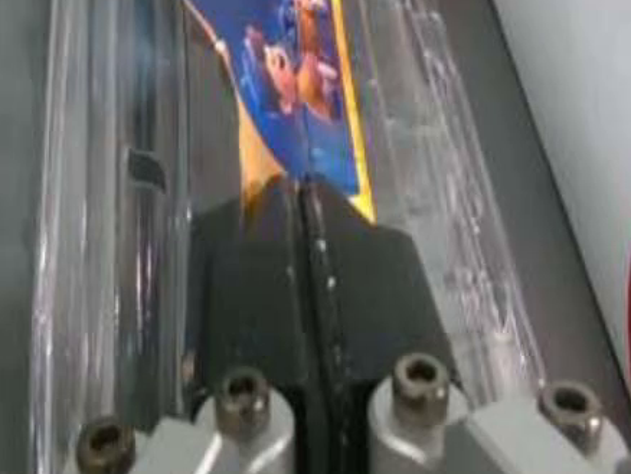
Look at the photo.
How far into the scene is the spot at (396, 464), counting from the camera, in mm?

96

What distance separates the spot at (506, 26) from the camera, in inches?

13

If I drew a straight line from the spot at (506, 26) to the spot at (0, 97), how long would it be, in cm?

25

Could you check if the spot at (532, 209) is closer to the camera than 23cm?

nope

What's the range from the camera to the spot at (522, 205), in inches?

11

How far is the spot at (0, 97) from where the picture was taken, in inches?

4

